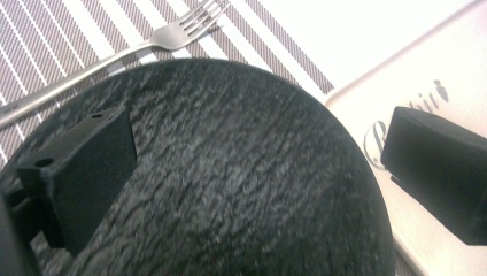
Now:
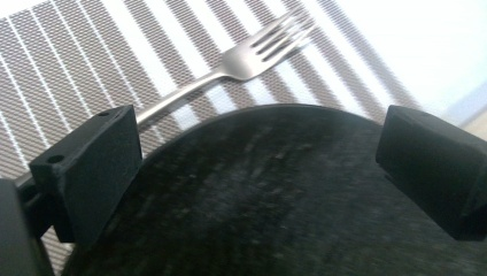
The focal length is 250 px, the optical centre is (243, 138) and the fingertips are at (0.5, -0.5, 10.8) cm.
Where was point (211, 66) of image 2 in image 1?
[145, 37]
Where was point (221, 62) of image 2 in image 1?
[153, 35]
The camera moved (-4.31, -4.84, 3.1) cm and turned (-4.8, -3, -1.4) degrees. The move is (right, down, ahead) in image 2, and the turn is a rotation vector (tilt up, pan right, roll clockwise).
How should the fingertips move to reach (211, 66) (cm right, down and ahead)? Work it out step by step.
Same point in image 1: (145, 37)
Lens distortion: small
Without the rotation = (145, 37) rotated by (4.8, 3, 1.4) degrees = (159, 12)
Disparity in y = 12 − 66 = -54 px
Pixels from centre = 12 − 138 = -126 px
Depth = (focal length × move down − pixels from centre × move ahead) / disparity = (250 × (-4.84) − (-126) × 3.1) / (-54) = (-1210 − (-390.6)) / (-54) = -819.4 / (-54) = 15.2 cm
Right of the camera = (x − centre x) × depth / focal length = (211 − 243) × 15.2 / 250 = -1.9 cm
Down from the camera = (y − centre y) × depth / focal length = (66 − 138) × 15.2 / 250 = -4.4 cm
From the fingertips = (right, down, depth) − fingertips = (-1.9, -4.4, 15.2) − (0.5, -0.5, 10.8) = (-2.4, -3.9, 4.4) cm
Would the fingertips close on that exact spot? no
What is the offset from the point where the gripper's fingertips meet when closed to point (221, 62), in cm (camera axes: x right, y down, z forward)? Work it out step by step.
Same point in image 1: (153, 35)
Lens distortion: small
Without the rotation = (153, 35) rotated by (4.8, 3, 1.4) degrees = (167, 10)
Disparity in x = 167 − 221 = -54 px
Pixels from centre = 167 − 243 = -76 px
Depth = (focal length × move right − pixels from centre × move ahead) / disparity = (250 × (-4.31) − (-76) × 3.1) / (-54) = (-1077.5 − (-235.6)) / (-54) = -841.9 / (-54) = 15.6 cm
Right of the camera = (x − centre x) × depth / focal length = (221 − 243) × 15.6 / 250 = -1.4 cm
Down from the camera = (y − centre y) × depth / focal length = (62 − 138) × 15.6 / 250 = -4.7 cm
From the fingertips = (right, down, depth) − fingertips = (-1.4, -4.7, 15.6) − (0.5, -0.5, 10.8) = (-1.9, -4.2, 4.8) cm
Would the fingertips close on that exact spot? no
